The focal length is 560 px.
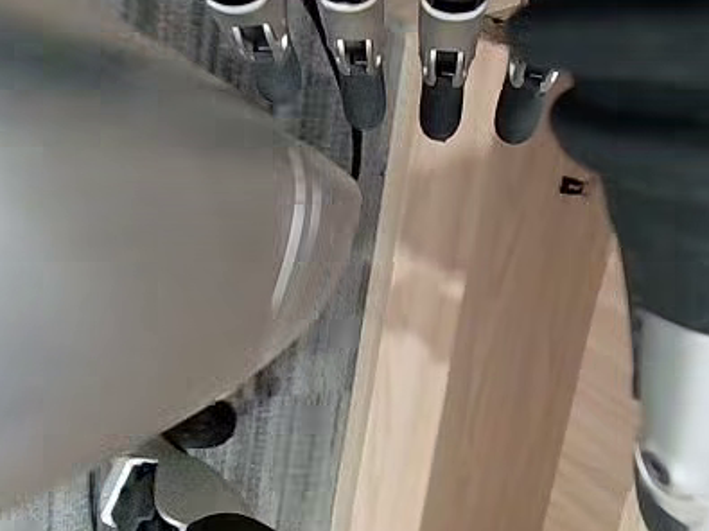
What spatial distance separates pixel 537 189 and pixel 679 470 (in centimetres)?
65.9

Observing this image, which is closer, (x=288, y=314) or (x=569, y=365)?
(x=288, y=314)

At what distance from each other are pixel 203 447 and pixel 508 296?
1.357ft

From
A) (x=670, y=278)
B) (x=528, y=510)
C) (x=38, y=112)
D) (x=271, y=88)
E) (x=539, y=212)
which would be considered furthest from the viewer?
(x=528, y=510)

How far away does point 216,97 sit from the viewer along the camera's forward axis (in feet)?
0.381

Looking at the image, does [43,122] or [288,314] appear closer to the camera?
[43,122]

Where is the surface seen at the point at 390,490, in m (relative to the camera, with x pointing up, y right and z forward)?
(-0.293, 0.046, 0.733)

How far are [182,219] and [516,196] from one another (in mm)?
632

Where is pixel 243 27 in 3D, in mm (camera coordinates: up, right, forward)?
(60, -28, 145)

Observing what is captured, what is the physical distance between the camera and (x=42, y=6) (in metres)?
0.088

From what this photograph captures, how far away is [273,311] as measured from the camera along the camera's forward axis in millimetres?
140

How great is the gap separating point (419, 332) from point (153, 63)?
2.007 feet

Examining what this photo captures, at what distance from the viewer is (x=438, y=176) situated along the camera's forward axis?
2.124 feet

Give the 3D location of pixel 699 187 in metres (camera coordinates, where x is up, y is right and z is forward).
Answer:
(0.007, 0.032, 0.050)

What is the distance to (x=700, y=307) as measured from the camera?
0.058 m

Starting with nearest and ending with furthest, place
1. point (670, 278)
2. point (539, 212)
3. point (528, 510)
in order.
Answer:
point (670, 278), point (539, 212), point (528, 510)

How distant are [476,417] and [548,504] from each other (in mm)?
219

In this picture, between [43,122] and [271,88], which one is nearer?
[43,122]

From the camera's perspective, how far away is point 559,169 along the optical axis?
69.6cm

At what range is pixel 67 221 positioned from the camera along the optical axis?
3.27 inches

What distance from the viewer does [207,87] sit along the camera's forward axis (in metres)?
0.116

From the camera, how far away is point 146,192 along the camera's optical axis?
94 mm
